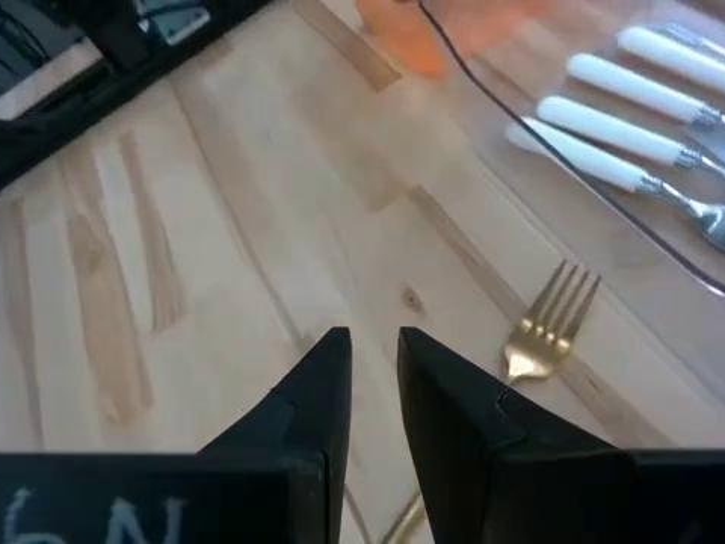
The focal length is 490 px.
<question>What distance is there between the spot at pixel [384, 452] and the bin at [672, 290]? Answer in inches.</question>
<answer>6.3 inches</answer>
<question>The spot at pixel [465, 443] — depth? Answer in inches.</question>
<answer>2.8 inches</answer>
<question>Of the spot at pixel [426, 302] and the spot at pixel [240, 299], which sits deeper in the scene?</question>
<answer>the spot at pixel [240, 299]</answer>
